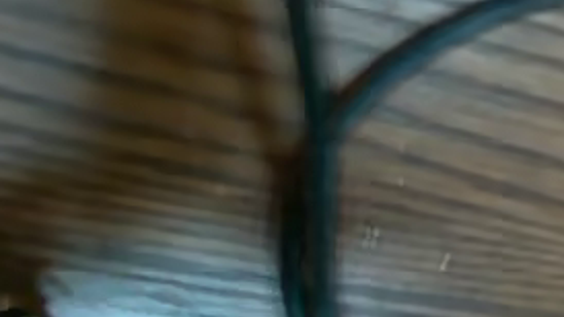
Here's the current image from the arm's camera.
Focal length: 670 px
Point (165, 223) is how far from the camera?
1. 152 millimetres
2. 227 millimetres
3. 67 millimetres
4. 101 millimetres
4
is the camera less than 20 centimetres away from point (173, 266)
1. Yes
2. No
1
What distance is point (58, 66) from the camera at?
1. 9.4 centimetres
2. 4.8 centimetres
1
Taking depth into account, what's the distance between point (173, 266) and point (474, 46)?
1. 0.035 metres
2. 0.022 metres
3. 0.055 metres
3
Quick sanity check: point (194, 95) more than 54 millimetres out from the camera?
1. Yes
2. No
1
